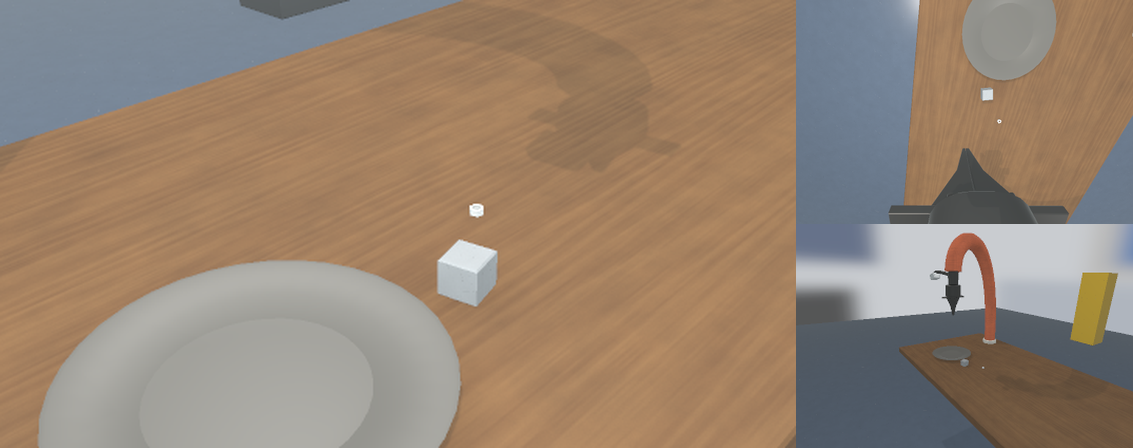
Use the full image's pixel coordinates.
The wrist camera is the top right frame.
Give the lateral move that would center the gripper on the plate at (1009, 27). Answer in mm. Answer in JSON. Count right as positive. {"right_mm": 123}
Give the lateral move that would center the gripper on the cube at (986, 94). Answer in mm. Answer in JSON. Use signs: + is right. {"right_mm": 77}
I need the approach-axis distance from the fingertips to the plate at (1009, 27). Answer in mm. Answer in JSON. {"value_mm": 256}
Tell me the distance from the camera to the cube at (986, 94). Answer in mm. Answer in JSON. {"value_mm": 390}
